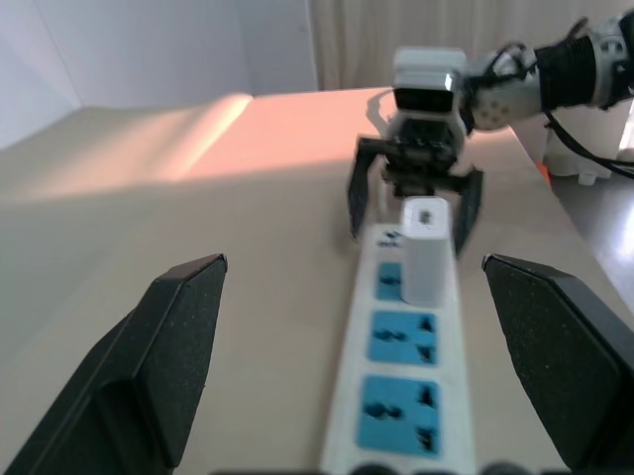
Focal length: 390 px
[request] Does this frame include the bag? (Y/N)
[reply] N.
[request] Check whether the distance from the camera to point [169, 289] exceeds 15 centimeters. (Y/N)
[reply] N.
